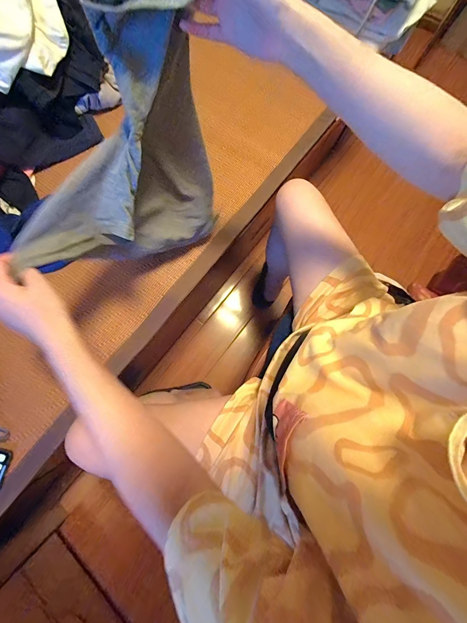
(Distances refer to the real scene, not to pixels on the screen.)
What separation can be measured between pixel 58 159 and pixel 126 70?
1.770ft

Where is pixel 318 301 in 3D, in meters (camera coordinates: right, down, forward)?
(0.154, -0.028, 0.526)

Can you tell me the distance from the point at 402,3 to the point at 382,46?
0.350 ft

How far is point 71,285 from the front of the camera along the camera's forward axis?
0.602 meters

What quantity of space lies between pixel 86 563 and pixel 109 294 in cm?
83.5

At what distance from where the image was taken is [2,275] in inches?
11.75

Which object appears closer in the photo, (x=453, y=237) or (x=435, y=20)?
(x=453, y=237)

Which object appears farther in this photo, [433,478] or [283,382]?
[283,382]

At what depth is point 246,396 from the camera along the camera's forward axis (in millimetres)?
519

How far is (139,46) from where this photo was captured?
0.260m

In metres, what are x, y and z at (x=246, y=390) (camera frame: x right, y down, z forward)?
(0.018, 0.136, 0.534)

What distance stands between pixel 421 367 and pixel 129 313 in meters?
0.524

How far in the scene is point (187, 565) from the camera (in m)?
0.231

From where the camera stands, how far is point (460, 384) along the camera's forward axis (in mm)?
232

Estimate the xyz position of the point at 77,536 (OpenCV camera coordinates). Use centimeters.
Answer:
(-48.9, 67.2, 90.1)

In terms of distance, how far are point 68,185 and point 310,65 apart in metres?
0.328

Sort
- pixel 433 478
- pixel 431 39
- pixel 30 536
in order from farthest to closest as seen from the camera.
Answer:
pixel 431 39 → pixel 30 536 → pixel 433 478

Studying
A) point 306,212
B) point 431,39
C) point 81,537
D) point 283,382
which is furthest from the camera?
point 431,39

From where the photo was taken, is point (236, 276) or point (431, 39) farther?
point (431, 39)

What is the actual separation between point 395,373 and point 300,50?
13.62 inches

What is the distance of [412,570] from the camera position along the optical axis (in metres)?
0.169

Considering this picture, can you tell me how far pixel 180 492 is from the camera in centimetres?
29.2

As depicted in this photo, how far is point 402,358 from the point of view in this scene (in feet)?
0.904
